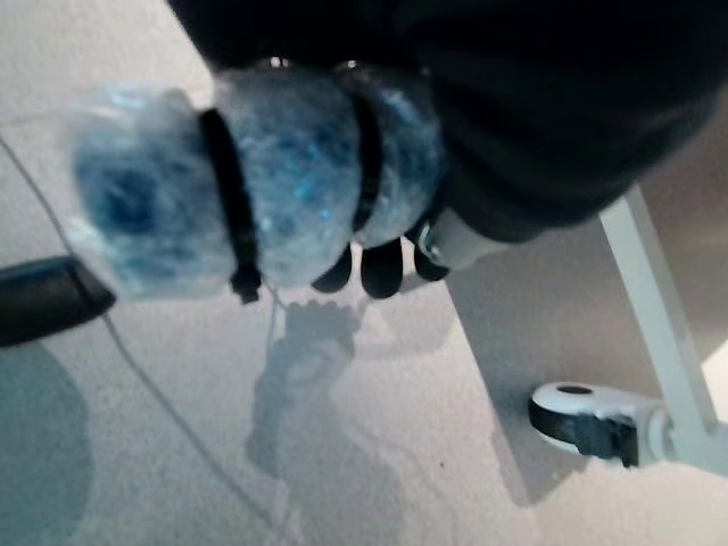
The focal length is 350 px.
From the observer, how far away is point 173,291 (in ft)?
0.32

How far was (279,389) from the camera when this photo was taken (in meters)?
0.40

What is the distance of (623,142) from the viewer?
0.08m

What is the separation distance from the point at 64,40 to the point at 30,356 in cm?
31.6

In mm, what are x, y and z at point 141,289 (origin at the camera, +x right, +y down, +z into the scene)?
(-62, -1, 96)

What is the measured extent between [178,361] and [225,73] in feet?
1.14

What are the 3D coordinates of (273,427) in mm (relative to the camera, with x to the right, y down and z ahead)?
(-107, 145, 390)

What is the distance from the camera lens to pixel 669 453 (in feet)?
1.27

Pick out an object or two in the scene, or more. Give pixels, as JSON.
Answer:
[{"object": "caster wheel", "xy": [592, 424]}]

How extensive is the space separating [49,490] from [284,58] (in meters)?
0.43

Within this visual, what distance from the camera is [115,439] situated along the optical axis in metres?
0.34

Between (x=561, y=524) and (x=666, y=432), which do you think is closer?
(x=666, y=432)

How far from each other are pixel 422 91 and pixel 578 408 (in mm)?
468

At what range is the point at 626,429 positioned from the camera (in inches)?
15.68

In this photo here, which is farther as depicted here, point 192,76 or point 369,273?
point 192,76

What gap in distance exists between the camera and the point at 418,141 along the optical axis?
0.263 feet

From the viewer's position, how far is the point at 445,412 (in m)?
0.47

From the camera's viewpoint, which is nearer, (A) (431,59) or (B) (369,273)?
(A) (431,59)
